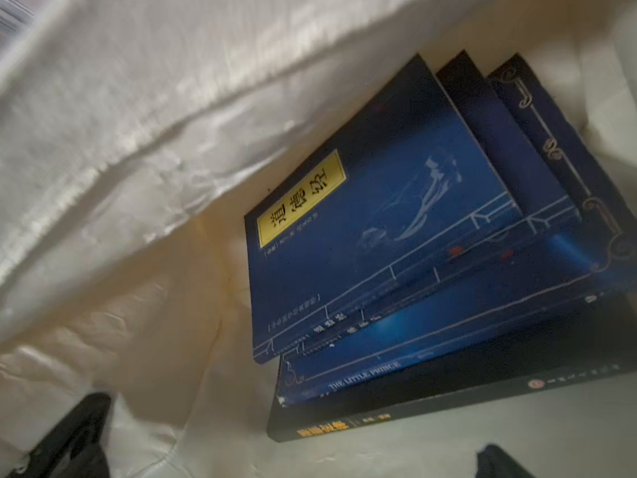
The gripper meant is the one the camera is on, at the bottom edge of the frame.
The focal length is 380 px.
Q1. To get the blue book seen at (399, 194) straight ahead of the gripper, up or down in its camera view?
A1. up

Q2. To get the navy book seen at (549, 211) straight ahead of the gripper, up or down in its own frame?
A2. up

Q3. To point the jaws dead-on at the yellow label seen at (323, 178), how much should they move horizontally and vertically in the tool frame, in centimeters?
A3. right 2.1, then up 0.4

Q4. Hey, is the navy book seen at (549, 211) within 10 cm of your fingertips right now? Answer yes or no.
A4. no

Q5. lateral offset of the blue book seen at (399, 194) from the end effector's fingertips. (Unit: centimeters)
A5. right 6.4

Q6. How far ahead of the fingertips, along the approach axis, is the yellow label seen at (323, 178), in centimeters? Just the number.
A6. 21.7

